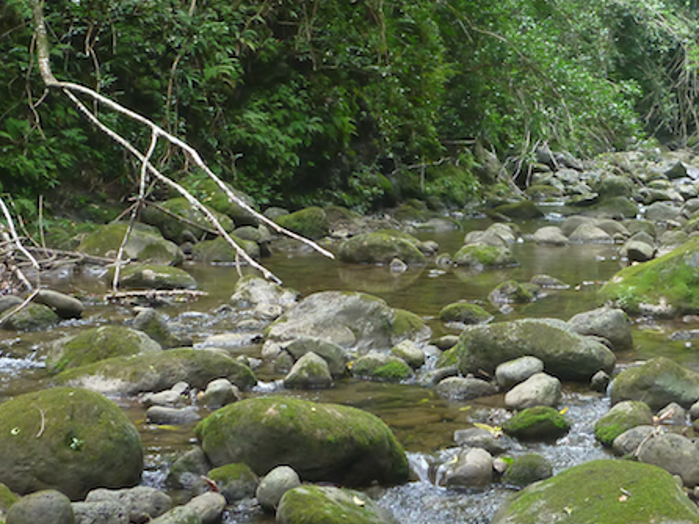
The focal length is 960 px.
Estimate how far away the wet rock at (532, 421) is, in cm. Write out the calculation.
Endpoints: (502, 425), (570, 427)
True size ≈ 33.0 cm
Size in pixels = sqrt((570 - 502)^2 + (427 - 425)^2) = 68 px
Distance = focal length * true size / size in pixels = 960 * 33.0 / 68 = 465.9 cm
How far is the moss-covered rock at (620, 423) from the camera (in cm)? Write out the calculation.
Endpoints: (594, 435), (649, 407)
True size ≈ 29.8 cm
Size in pixels = sqrt((649 - 594)^2 + (435 - 407)^2) = 62 px
Distance = focal length * true size / size in pixels = 960 * 29.8 / 62 = 461.4 cm
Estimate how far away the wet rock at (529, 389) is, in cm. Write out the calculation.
Endpoints: (504, 395), (561, 389)
True size ≈ 29.9 cm
Size in pixels = sqrt((561 - 504)^2 + (395 - 389)^2) = 57 px
Distance = focal length * true size / size in pixels = 960 * 29.9 / 57 = 503.6 cm
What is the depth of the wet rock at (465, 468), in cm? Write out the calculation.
Endpoints: (438, 470), (494, 470)
True size ≈ 23.6 cm
Size in pixels = 494 - 438 = 56 px
Distance = focal length * true size / size in pixels = 960 * 23.6 / 56 = 404.6 cm
